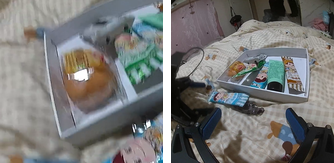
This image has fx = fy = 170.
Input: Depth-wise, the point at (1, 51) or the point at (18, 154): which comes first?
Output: The point at (18, 154).
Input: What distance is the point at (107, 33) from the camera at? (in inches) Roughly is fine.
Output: Around 8 in.
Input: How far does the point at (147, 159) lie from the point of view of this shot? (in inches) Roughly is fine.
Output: Around 5 in.
